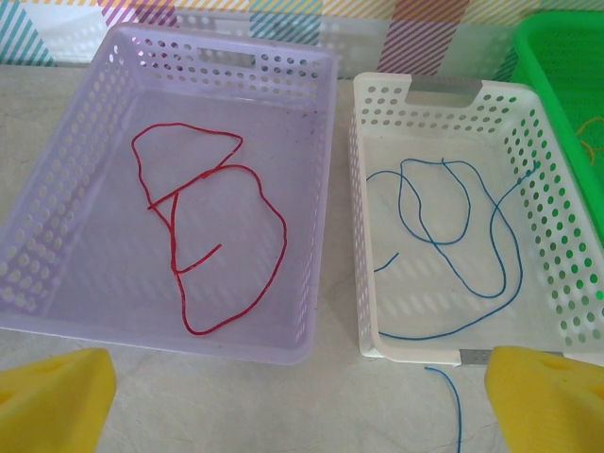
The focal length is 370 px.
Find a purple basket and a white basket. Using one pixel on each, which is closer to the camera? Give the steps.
Purple basket: at (57, 236), depth ≈ 34.7 cm
White basket: at (364, 236), depth ≈ 30.6 cm
Depths: 30.6 < 34.7
Closer: white basket
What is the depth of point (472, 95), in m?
0.415
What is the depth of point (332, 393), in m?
0.327
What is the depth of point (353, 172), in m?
0.388
